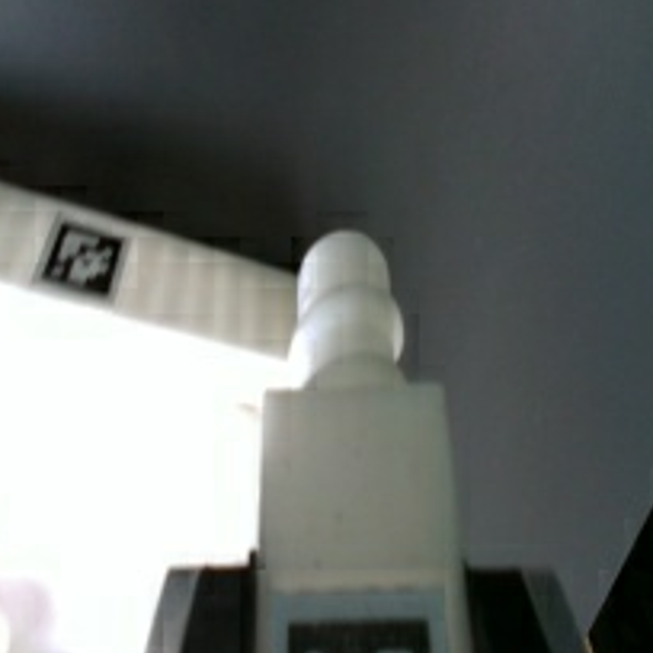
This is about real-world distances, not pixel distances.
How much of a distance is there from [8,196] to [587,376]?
230 millimetres

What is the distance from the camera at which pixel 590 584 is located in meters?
0.27

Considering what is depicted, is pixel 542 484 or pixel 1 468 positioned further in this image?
pixel 542 484

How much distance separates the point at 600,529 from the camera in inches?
10.17

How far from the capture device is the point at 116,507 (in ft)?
0.73

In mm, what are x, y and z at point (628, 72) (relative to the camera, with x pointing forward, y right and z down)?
(179, 106, -50)

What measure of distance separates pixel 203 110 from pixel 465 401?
0.13 m

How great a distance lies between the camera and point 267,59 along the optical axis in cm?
16.8

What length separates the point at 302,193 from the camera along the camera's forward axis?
185 millimetres

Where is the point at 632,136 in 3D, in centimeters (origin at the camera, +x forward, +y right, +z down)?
(18.7, 11.2, -3.9)

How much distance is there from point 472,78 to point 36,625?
23.8cm

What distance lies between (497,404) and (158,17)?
0.534 ft

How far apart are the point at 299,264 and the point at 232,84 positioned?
0.05 meters

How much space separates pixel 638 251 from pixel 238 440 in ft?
0.55

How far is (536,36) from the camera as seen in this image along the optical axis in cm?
17.2

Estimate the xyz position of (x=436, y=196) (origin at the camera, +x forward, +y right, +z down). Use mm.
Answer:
(190, 41, -27)

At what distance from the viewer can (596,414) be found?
0.23 meters

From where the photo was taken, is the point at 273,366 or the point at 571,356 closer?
the point at 273,366

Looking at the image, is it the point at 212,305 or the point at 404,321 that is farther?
the point at 404,321

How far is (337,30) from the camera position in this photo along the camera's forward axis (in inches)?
6.56

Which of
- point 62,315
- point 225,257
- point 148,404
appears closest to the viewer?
point 62,315

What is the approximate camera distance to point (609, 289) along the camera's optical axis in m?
0.21

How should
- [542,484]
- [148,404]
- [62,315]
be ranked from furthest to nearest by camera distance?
1. [542,484]
2. [148,404]
3. [62,315]
